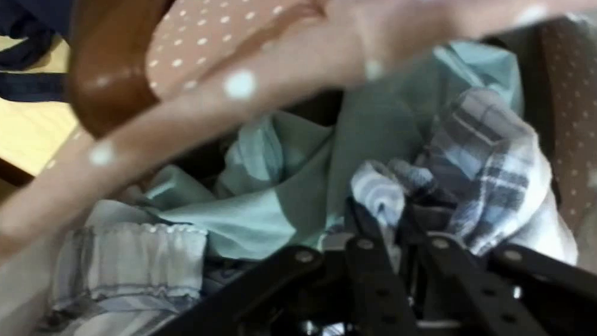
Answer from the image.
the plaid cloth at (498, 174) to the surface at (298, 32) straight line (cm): 10.4
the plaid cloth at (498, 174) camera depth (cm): 14.7
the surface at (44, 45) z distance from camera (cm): 51.2
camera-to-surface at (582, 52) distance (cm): 28.5
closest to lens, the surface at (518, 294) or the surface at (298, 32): surface at (298, 32)
